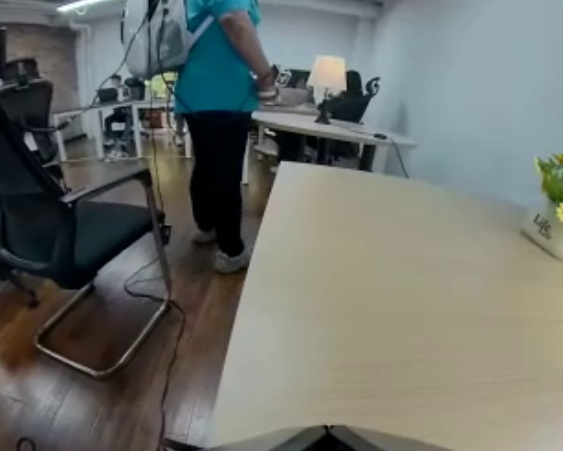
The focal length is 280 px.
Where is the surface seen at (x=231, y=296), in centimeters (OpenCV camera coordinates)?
(-22.5, 30.5, 120.7)

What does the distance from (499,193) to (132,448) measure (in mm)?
1577

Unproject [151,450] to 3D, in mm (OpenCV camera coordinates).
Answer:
(-397, 590, 594)

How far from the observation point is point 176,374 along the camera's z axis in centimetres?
83.0

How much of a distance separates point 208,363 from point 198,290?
16.20 inches

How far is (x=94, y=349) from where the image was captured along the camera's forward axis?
2.942 feet

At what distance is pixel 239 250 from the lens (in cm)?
137.9

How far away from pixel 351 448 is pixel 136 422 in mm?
903

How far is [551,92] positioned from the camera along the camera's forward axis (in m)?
0.69

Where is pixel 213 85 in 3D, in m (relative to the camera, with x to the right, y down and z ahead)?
(-0.278, -0.561, 1.106)

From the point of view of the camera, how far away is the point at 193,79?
1.10m

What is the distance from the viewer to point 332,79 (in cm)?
161.4

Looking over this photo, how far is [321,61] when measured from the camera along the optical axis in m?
1.61

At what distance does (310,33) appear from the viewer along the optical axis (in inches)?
146.09

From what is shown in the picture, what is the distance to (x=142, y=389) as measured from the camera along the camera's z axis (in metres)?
0.77
